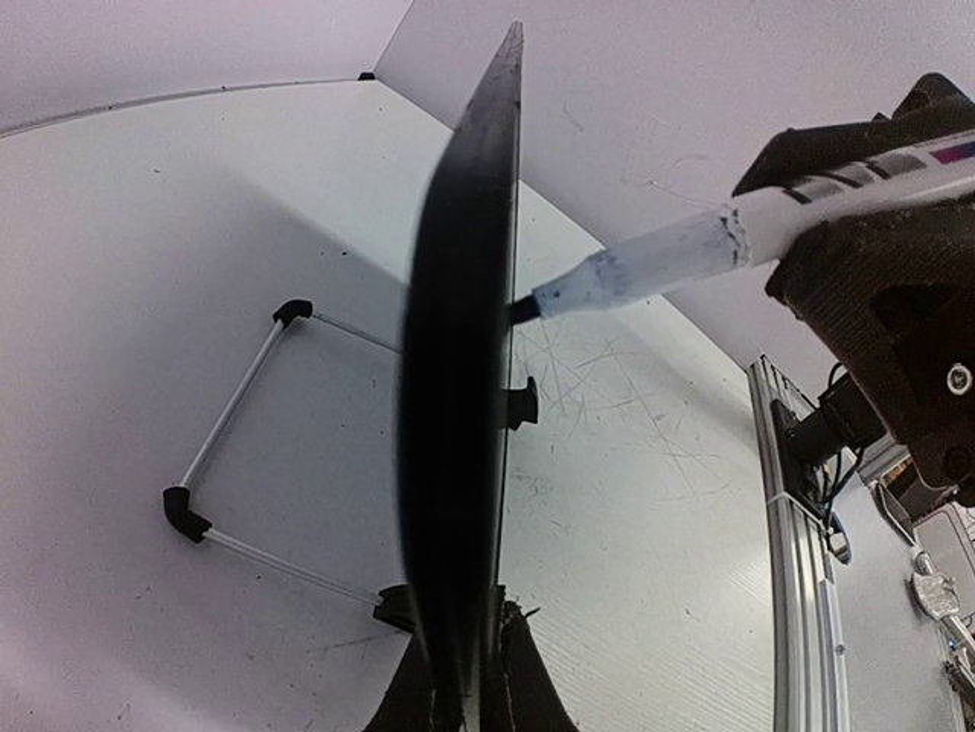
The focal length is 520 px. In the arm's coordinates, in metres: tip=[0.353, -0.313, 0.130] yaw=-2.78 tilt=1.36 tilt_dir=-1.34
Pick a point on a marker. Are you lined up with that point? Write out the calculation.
Marker: at (686, 247)
Where the gripper would land, going straight down: (314, 707)
Offset right in the picture ≈ -0.011 m, ignoring height (the point only appears right of the landing spot because of the viewpoint)
Offset up in the picture ≈ 0.018 m
Picture right, in the arm's axes = (cos(yaw), sin(yaw)) = (cos(-2.78), sin(-2.78)) = (-0.935, -0.354)
Picture up, in the arm's axes = (-sin(yaw), cos(yaw)) = (0.354, -0.935)
Move = offset right × picture right + offset up × picture up = -0.011 × (-0.935, -0.354) + 0.018 × (0.354, -0.935) = (0.017, -0.013) m
Target = tip + move = (0.353, -0.313) + (0.017, -0.013) = (0.370, -0.326) m
Distance to move = √(0.017² + (-0.013)²) = 0.021 m
Lined up (within 0.02 m)? 0.021 ≥ 0.02, so no
